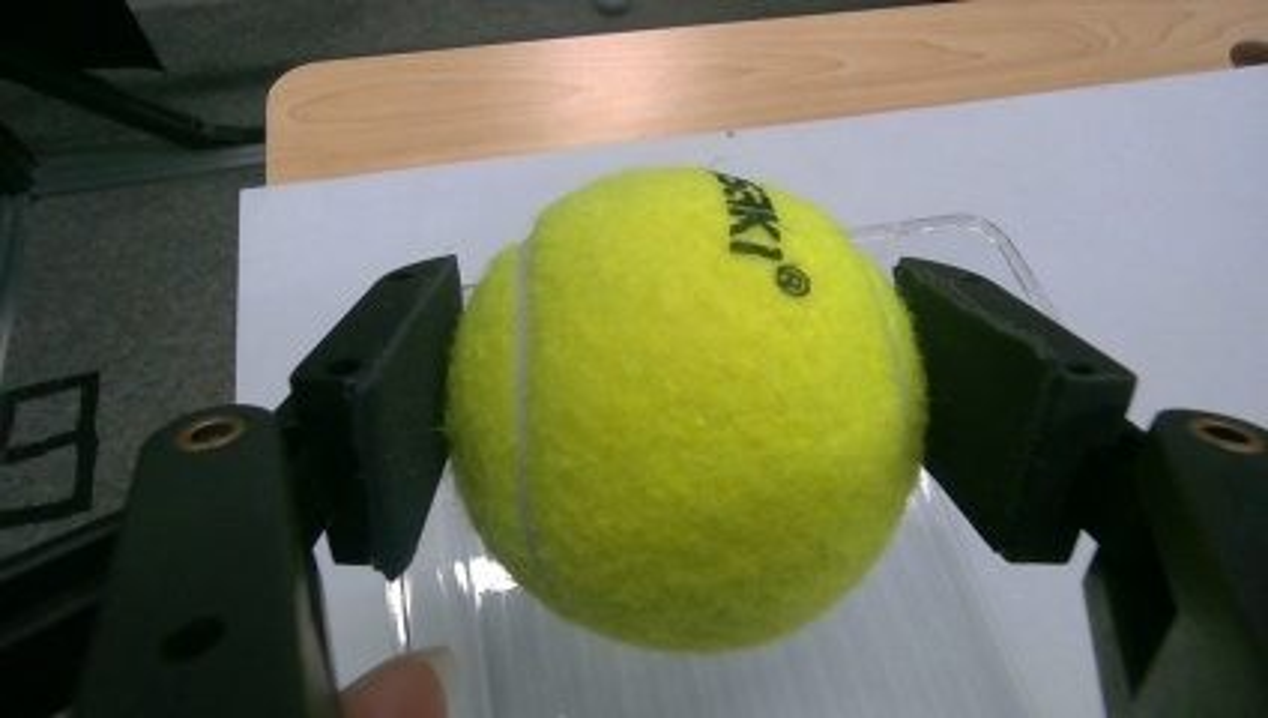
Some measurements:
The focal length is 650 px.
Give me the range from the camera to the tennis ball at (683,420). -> Depth: 7.5 cm.
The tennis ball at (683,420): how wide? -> I'd say 6.7 cm.
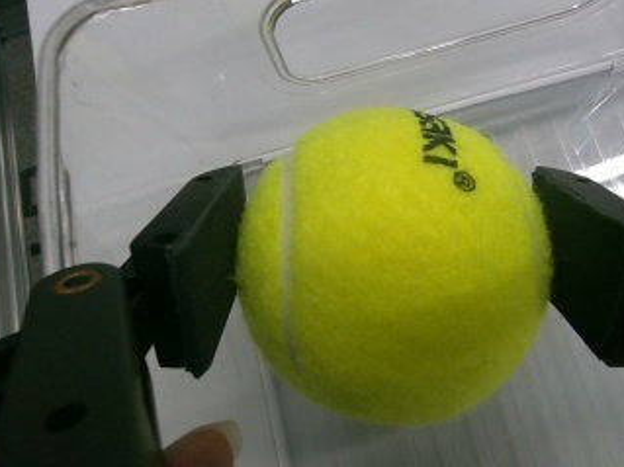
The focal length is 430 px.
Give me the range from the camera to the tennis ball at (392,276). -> Depth: 7.5 cm.
